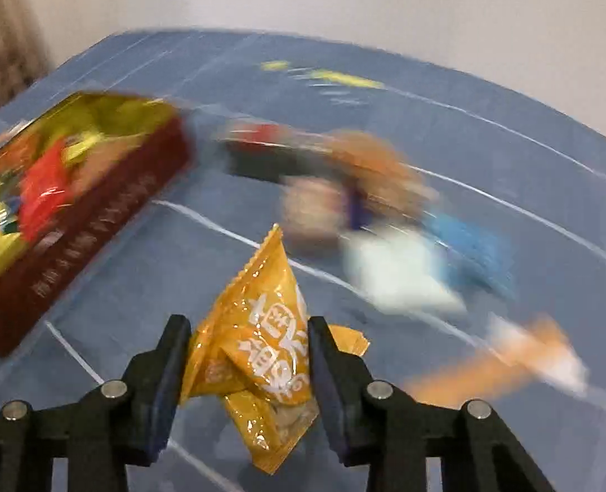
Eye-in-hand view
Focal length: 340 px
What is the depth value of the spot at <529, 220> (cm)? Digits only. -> 23.0
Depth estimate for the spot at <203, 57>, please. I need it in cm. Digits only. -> 42.2
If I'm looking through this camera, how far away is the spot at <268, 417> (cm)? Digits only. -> 10.4
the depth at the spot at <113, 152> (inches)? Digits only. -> 10.0
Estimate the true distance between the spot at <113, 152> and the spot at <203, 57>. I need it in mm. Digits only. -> 254
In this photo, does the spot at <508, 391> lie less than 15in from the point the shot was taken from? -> Yes.
